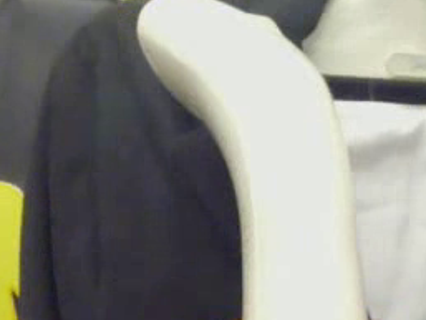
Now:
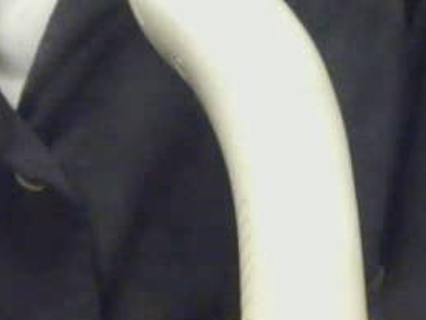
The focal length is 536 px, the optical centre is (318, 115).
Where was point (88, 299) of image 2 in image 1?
out of view
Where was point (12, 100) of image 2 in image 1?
out of view
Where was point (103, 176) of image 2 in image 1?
out of view
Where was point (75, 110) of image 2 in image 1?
out of view
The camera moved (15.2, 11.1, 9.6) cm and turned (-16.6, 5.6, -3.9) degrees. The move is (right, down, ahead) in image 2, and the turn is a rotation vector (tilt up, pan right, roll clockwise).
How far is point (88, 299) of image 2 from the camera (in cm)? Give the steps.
In image 1: out of view, so can't triangulate
Depth ≈ 22.8 cm
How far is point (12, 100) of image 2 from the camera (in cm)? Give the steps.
In image 1: out of view, so can't triangulate
Depth ≈ 20.3 cm
